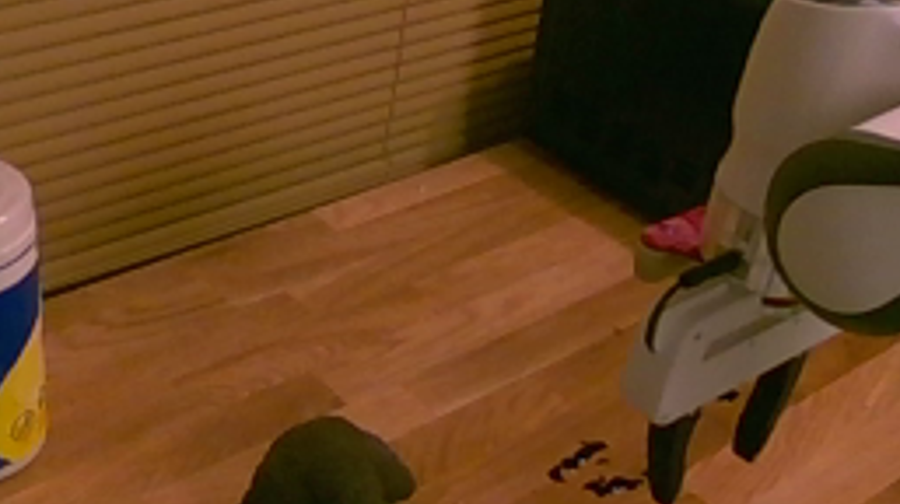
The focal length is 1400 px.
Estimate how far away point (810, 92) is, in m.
0.733
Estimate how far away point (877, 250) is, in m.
0.638
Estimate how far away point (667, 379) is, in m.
0.796
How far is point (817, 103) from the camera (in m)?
0.733
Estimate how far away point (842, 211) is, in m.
0.645
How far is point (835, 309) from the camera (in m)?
0.665
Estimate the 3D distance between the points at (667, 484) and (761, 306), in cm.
14.3
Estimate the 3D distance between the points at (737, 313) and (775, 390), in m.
0.137
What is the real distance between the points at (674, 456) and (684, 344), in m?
0.114
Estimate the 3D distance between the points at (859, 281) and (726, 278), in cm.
16.0
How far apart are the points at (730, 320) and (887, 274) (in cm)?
16.7
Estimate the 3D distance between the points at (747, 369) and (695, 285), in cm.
9.5
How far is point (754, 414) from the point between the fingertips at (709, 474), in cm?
5.1
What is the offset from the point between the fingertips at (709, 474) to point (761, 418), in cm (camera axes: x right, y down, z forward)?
3.5, -3.7, 0.1
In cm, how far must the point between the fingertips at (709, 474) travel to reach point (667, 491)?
5.2
